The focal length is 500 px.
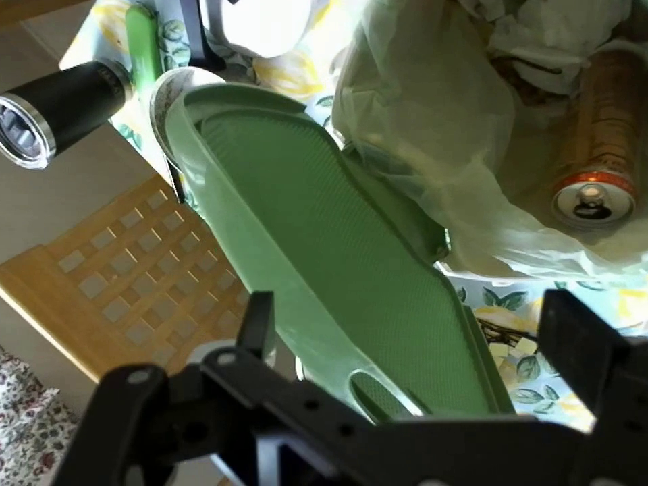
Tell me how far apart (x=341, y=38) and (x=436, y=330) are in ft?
1.113

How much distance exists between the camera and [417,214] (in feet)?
1.204

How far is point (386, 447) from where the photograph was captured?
0.258 feet

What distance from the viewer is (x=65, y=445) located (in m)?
1.305

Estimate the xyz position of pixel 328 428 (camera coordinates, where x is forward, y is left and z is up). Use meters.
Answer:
(0.085, -0.001, -0.032)

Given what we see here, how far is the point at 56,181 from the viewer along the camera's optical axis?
4.686ft

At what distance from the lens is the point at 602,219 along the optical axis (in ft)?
1.202

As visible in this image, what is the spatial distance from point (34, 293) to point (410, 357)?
28.51 inches

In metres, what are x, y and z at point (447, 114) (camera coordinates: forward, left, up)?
(0.379, -0.094, 0.098)

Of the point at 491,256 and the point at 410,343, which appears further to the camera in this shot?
the point at 491,256

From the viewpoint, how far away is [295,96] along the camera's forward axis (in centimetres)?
58.2

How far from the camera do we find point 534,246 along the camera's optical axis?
34.6 centimetres

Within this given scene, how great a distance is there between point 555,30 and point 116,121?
596 mm

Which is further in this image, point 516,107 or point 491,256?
point 516,107

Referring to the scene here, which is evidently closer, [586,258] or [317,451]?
[317,451]

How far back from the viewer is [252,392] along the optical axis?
9.9 cm

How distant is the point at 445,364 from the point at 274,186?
0.154 m

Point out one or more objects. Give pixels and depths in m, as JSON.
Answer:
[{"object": "can", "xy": [600, 142], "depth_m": 0.364}, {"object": "lid", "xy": [327, 235], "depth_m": 0.279}, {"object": "dark cup", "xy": [57, 111], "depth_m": 0.596}]
